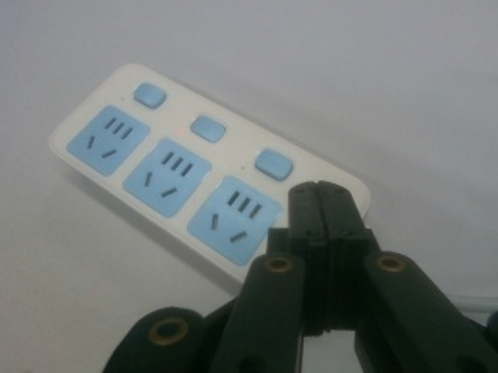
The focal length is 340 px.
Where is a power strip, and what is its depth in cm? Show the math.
Pixel: (185, 160)
Opposite edges: (174, 236), (240, 116)
Size in pixels = sqrt((240 - 174)**2 + (236 - 116)**2) = 137 px
Real size ~ 7.1 cm
Distance = focal length * real size / size in pixels = 340 * 7.1 / 137 = 17.6 cm
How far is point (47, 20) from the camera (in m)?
0.258
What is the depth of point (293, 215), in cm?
9.3
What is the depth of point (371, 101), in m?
0.218
